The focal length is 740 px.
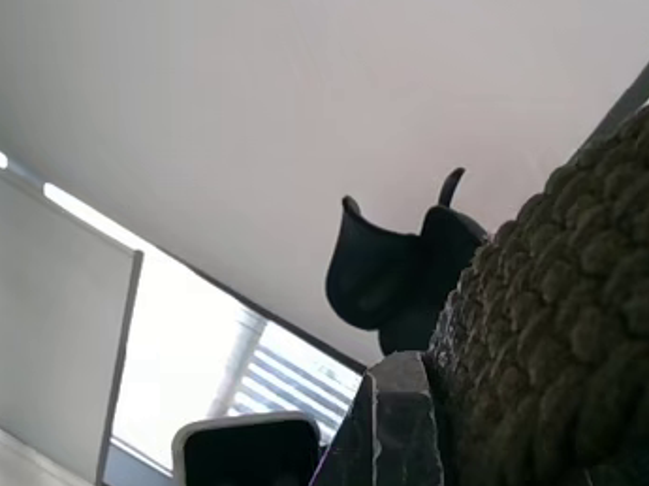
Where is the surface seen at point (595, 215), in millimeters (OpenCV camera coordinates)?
(25, -2, 65)

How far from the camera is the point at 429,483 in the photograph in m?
0.062

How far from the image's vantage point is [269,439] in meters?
0.220

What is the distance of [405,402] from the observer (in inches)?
2.82

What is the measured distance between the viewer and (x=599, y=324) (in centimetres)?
5.9

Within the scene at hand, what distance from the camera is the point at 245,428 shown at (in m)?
0.220

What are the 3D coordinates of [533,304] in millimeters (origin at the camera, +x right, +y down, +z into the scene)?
(19, 6, 67)

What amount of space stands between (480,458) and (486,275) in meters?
0.022

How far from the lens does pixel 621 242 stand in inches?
2.45

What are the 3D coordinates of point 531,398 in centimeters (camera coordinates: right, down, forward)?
(1.8, 1.3, 6.0)

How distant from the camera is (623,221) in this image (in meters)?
0.063

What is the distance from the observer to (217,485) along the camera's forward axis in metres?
0.213

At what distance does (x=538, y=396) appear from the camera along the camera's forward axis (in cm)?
6.0
